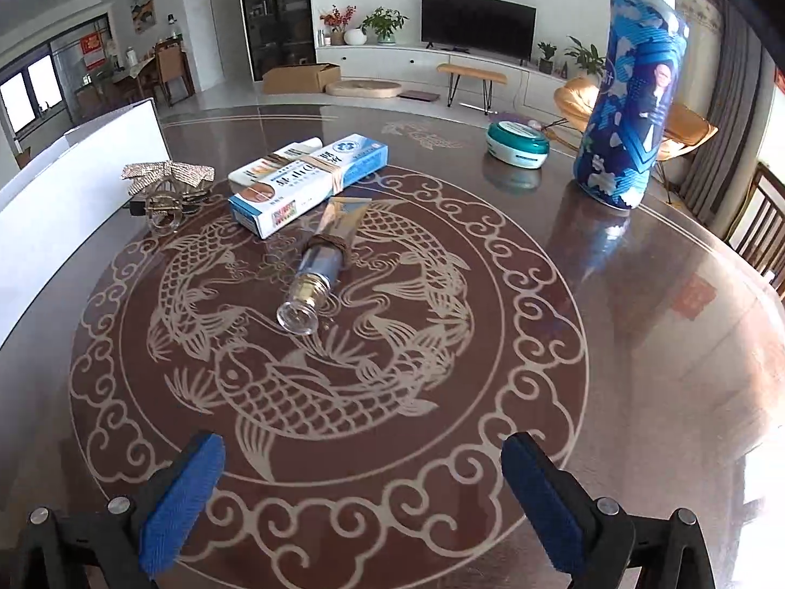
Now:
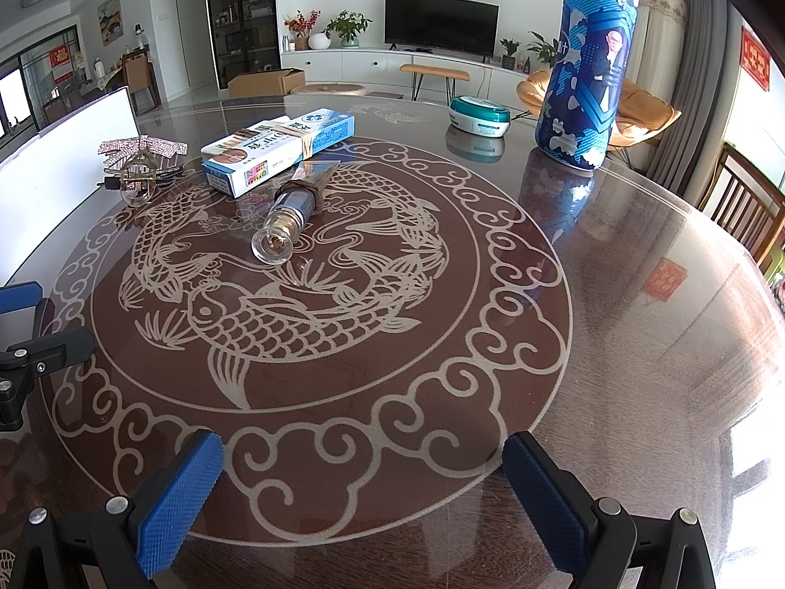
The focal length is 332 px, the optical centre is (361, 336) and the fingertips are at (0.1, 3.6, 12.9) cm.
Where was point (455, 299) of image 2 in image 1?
[474, 379]
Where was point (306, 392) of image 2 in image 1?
[325, 470]
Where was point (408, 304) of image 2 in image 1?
[428, 385]
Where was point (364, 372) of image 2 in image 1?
[379, 455]
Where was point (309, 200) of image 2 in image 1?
[336, 259]
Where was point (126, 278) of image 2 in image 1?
[153, 323]
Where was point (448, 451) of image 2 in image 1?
[447, 533]
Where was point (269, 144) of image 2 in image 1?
[298, 180]
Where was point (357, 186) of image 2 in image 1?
[387, 233]
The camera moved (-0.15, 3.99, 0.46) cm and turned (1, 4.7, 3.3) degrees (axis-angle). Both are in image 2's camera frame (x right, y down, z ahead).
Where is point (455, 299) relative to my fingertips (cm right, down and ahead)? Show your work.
In image 1: (474, 379)
Lens distortion: small
Corrected for the turn = (474, 379) rotated by (-1, -4.7, -3.3) degrees = (447, 378)
Disparity in y = 378 - 299 = 79 px
Pixels from centre = 378 - 336 = 42 px
Depth = (focal length · move down - pixels from centre · move ahead) / disparity = (332 · 3.99 - 42 · 0.46) / 79 = (1324.68 - 19.32) / 79 = 1305.36 / 79 = 16.5 cm
Right of the camera = (x - centre x) · depth / focal length = (455 - 361) · 16.5 / 332 = 4.7 cm
Down from the camera = (y - centre y) · depth / focal length = (299 - 336) · 16.5 / 332 = -1.8 cm
From the fingertips = (right, down, depth) - fingertips = (4.7, -1.8, 16.5) - (0.1, 3.6, 12.9) = (4.6, -5.4, 3.6) cm
If I closed now, would that point be between the fingertips? no
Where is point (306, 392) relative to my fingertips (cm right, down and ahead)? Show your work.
In image 1: (325, 470)
Lens distortion: too large to triangulate
Estimated depth ≈ 12.9 cm
Right of the camera = (x - centre x) · depth / focal length = (306 - 361) · 12.9 / 332 = -2.1 cm
Down from the camera = (y - centre y) · depth / focal length = (392 - 336) · 12.9 / 332 = 2.2 cm
From the fingertips = (right, down, depth) - fingertips = (-2.1, 2.2, 12.9) - (0.1, 3.6, 12.9) = (-2.2, -1.4, 0.0) cm
If I closed now, would that point be between the fingertips? maybe
